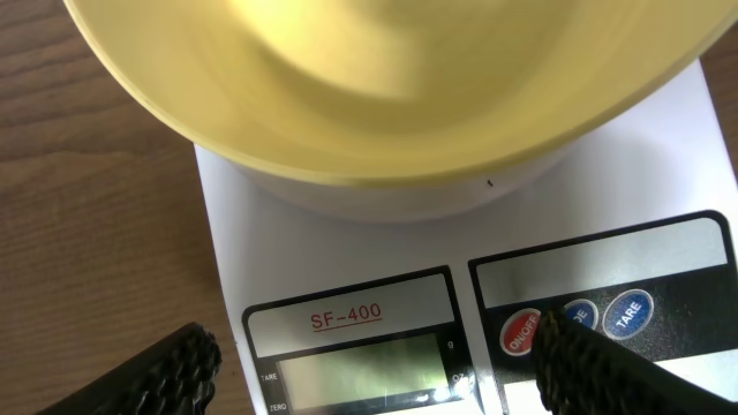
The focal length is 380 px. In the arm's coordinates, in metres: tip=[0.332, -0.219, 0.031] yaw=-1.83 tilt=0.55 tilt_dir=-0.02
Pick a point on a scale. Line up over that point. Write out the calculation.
Scale: at (347, 259)
Spot straight below the gripper: (378, 325)
Offset right in the image ≈ -0.009 m
Offset up in the image ≈ 0.019 m
Image right, in the arm's axes = (cos(yaw), sin(yaw)) = (cos(-1.83), sin(-1.83)) = (-0.256, -0.967)
Image up, in the arm's axes = (-sin(yaw), cos(yaw)) = (0.967, -0.256)
Move = offset right · image right + offset up · image up = -0.009 · (-0.256, -0.967) + 0.019 · (0.967, -0.256) = (0.021, 0.004) m
Target = tip + move = (0.332, -0.219) + (0.021, 0.004) = (0.353, -0.215) m
Distance to move = √(0.021² + 0.004²) = 0.021 m
Already lined up (within 0.02 m)? 0.021 ≥ 0.02, so no
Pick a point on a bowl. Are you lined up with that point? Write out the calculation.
Bowl: at (392, 92)
Spot straight below the gripper: (378, 325)
Offset right in the image ≈ 0.006 m
Offset up in the image ≈ 0.065 m
Image right, in the arm's axes = (cos(yaw), sin(yaw)) = (cos(-1.83), sin(-1.83)) = (-0.256, -0.967)
Image up, in the arm's axes = (-sin(yaw), cos(yaw)) = (0.967, -0.256)
Move = offset right · image right + offset up · image up = 0.006 · (-0.256, -0.967) + 0.065 · (0.967, -0.256) = (0.061, -0.022) m
Target = tip + move = (0.332, -0.219) + (0.061, -0.022) = (0.393, -0.241) m
Distance to move = √(0.061² + (-0.022)²) = 0.065 m
Lined up (within 0.02 m)? 0.065 ≥ 0.02, so no
